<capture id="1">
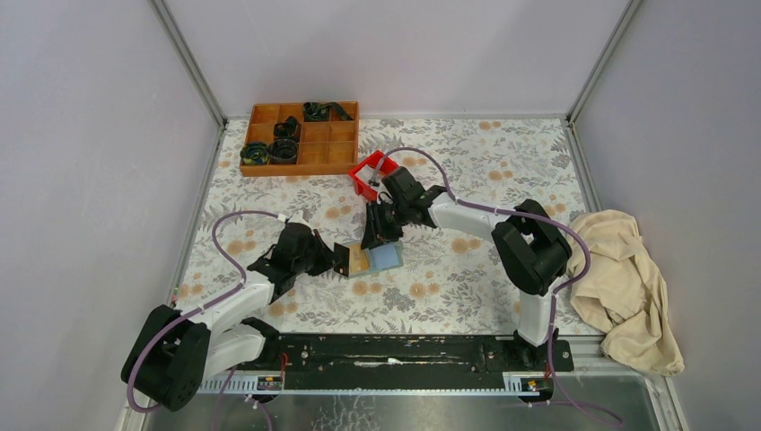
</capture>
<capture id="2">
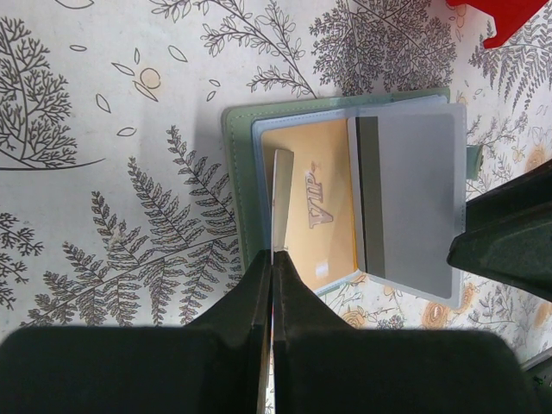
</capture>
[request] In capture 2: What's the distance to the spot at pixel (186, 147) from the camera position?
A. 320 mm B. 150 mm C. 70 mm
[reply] B. 150 mm
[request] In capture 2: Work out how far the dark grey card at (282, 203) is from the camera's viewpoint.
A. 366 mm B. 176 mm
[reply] B. 176 mm
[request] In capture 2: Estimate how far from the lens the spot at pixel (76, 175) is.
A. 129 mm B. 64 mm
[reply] A. 129 mm
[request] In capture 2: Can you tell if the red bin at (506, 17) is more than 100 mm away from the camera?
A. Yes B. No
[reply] A. Yes
